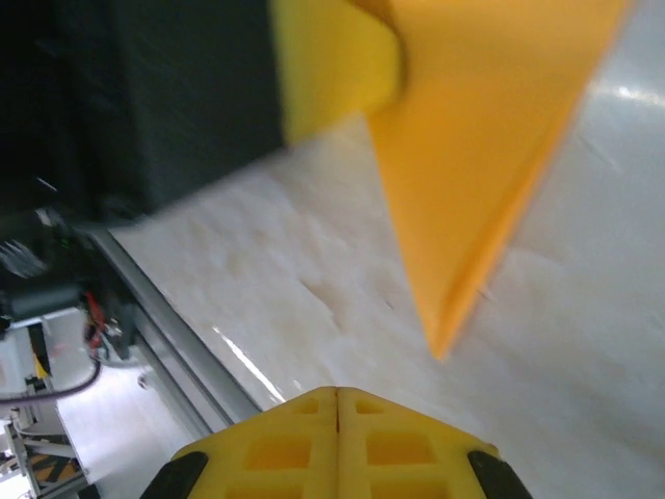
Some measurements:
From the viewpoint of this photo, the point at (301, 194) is 14.7 cm away.
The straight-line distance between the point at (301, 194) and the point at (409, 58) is 6.0 cm.
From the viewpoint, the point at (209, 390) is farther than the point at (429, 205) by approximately 13.6 cm.
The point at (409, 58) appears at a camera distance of 10.5 cm.
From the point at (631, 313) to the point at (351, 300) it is 8.0 cm.
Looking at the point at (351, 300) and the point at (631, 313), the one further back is the point at (351, 300).
